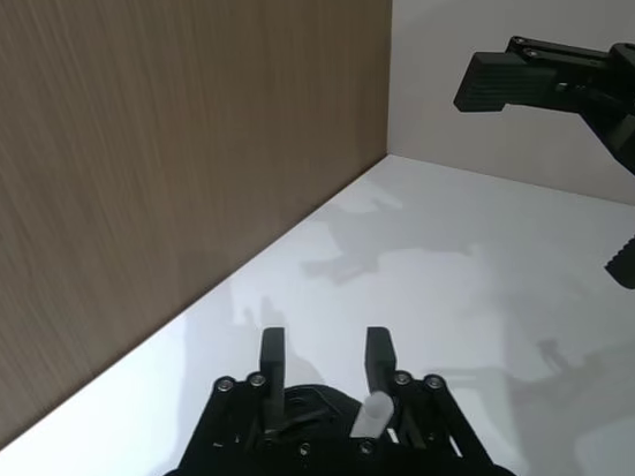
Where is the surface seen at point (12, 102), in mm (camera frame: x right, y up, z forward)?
(-194, 87, 285)

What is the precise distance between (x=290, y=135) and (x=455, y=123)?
0.873 ft

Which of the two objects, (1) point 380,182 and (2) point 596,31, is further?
(1) point 380,182

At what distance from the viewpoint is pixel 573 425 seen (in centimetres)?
34.3

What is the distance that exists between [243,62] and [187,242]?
0.184 m

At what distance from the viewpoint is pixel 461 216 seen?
1.963 feet

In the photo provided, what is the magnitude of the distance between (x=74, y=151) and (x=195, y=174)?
0.122m

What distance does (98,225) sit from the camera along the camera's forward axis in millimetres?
362

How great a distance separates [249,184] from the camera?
19.91 inches

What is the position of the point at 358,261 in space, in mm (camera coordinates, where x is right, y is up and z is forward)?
(48, -27, 529)

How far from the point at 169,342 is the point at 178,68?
25.0cm

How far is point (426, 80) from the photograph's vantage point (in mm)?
647

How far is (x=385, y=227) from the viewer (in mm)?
584

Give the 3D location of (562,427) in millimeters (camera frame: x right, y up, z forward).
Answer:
(187, -144, 342)

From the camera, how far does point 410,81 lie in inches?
26.08

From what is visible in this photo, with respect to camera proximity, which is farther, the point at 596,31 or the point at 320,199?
the point at 320,199

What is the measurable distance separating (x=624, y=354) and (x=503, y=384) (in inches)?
4.61

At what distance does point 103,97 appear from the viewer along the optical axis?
33.4cm

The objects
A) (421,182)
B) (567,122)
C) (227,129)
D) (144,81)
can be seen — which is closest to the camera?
(144,81)

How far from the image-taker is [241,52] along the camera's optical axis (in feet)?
1.415

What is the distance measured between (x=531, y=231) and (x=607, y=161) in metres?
0.138

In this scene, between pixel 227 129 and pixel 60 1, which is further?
pixel 227 129

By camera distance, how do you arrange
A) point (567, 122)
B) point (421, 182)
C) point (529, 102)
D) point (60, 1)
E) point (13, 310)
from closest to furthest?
point (529, 102), point (60, 1), point (13, 310), point (567, 122), point (421, 182)
